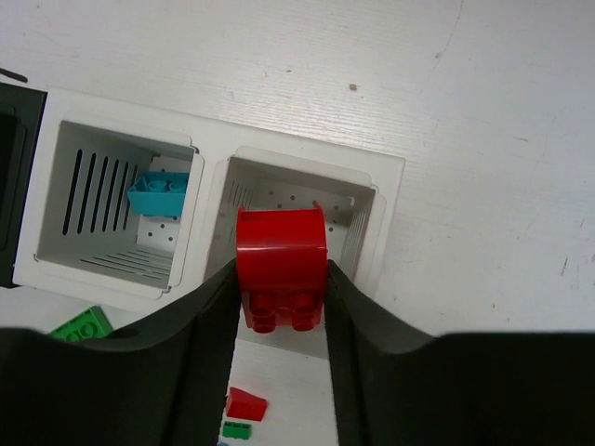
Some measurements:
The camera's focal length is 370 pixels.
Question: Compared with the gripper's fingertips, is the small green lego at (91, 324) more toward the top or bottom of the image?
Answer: Bottom.

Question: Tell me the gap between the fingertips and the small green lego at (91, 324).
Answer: 249 mm.

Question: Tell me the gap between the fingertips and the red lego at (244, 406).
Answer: 211 mm.

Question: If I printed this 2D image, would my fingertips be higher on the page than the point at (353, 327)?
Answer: Yes.

